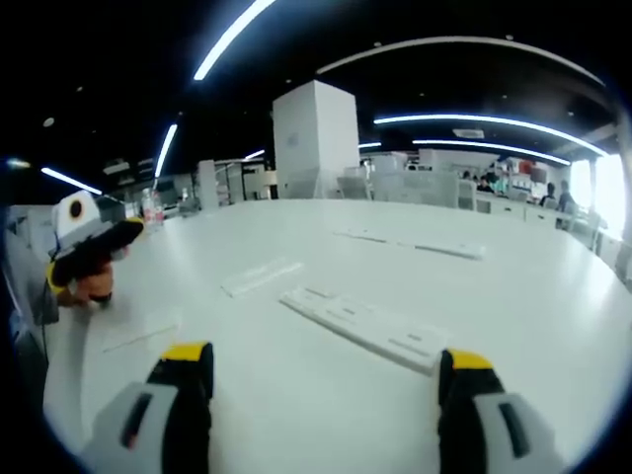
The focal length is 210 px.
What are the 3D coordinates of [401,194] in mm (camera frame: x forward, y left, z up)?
(1018, -406, 317)

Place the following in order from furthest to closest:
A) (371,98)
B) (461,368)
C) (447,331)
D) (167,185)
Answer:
(167,185) > (371,98) > (447,331) > (461,368)

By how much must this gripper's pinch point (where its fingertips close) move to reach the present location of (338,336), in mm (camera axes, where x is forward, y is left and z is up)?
(22, 1, -8)

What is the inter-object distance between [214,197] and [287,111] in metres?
3.803

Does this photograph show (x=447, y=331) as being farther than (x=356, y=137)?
No

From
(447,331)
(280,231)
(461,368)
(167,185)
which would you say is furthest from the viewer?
(167,185)

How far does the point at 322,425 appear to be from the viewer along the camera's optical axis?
8.0cm

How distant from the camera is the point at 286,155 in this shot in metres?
2.910

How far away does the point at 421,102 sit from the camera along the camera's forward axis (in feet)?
9.750

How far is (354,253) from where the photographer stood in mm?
322

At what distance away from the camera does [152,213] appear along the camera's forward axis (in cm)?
69.0

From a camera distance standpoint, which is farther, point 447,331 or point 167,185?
point 167,185

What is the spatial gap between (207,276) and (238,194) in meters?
5.758

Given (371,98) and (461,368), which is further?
(371,98)

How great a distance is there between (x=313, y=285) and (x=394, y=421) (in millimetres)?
166

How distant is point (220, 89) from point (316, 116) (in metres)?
1.684

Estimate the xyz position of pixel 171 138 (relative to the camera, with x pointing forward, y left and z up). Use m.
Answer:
(3.069, 3.346, 2.513)

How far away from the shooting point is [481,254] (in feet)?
0.914

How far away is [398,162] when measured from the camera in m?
2.245

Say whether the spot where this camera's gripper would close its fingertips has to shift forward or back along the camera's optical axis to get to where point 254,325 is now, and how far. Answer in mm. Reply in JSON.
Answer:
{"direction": "forward", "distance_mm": 36}

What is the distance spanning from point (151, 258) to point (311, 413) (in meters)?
0.474

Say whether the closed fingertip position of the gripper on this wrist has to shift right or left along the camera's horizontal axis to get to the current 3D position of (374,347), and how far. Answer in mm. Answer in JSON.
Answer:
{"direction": "right", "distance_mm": 24}

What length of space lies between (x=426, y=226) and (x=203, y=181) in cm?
622.4

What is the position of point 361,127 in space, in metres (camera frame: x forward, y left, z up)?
(4.476, -0.932, 3.171)

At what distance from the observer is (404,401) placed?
8.9 cm

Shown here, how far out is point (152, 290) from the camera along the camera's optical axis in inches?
8.46

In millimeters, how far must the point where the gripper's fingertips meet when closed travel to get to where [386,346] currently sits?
35
